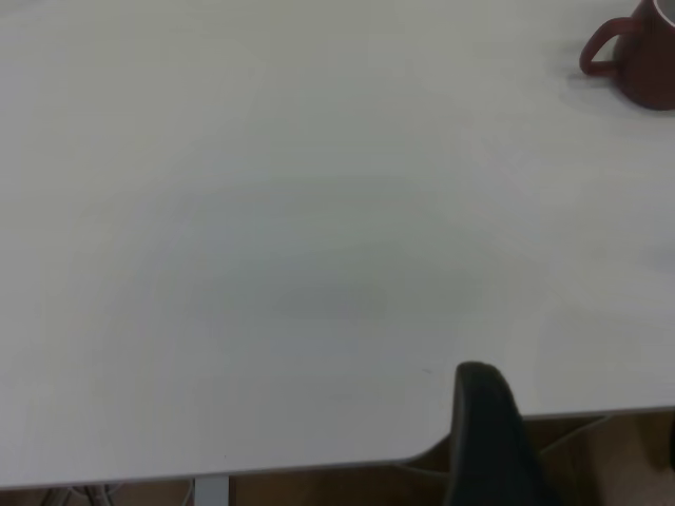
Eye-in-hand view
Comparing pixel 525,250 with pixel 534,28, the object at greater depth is pixel 534,28.
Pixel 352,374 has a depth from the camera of 443 mm.
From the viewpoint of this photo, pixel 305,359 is 447 mm away.
